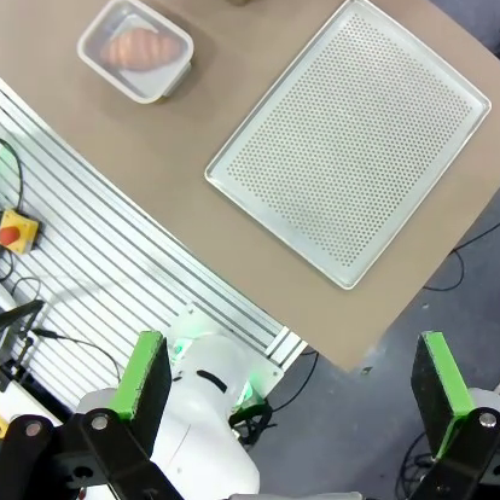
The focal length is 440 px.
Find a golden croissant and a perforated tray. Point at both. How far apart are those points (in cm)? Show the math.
Golden croissant: at (139, 48), depth ~ 65.9 cm
Perforated tray: at (343, 147), depth ~ 69.6 cm
Offset across the image ~ 37.5 cm
Depth offset = 69.6 - 65.9 = 3.7 cm
Total distance = sqrt(offset across the image**2 + depth offset**2) = sqrt(37.5**2 + 3.7**2) = 37.7 cm
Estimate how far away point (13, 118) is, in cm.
84.7
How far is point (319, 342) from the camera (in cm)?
71.4
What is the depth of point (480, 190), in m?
0.696
